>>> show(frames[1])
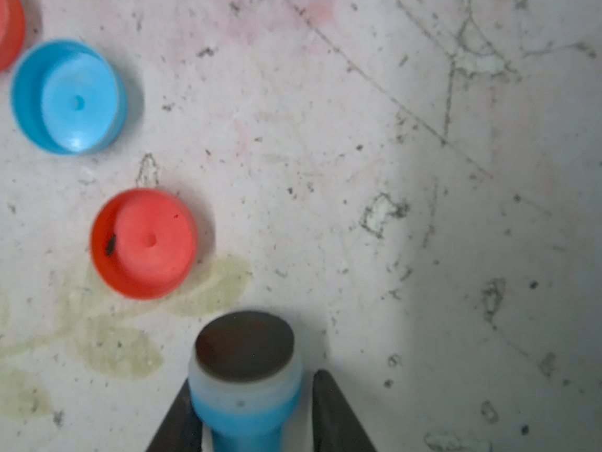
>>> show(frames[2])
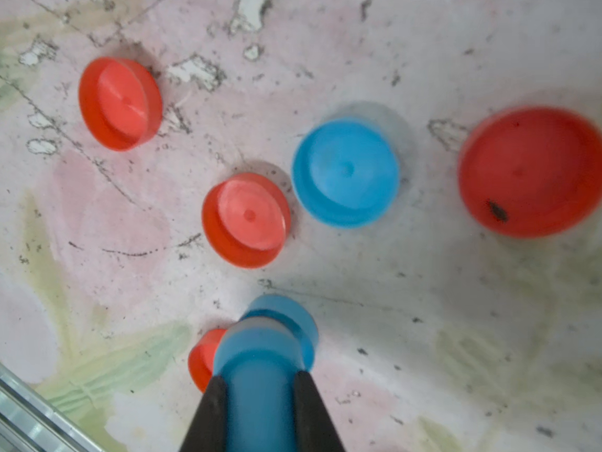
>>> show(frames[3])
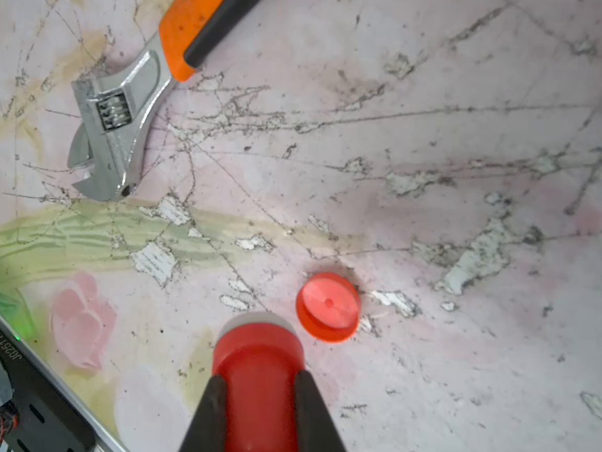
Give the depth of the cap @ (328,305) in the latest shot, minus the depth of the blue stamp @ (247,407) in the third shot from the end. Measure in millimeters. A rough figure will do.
74
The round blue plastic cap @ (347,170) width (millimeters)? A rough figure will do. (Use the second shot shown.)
26
